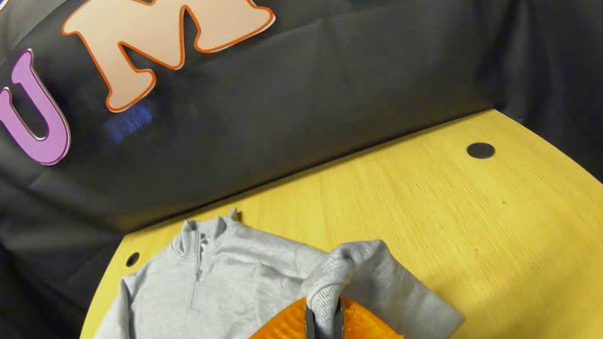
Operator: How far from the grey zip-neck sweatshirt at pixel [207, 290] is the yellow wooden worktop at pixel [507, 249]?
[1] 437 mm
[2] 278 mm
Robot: 1
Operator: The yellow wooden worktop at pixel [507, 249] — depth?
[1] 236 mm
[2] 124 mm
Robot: 1
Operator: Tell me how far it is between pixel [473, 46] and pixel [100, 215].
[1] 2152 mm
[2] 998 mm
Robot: 2
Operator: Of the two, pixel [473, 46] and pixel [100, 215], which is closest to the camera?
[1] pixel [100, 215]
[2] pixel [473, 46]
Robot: 2
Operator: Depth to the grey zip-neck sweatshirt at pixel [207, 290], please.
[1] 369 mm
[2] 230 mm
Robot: 1
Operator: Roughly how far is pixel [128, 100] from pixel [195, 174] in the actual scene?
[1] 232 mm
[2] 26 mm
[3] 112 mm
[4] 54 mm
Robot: 1
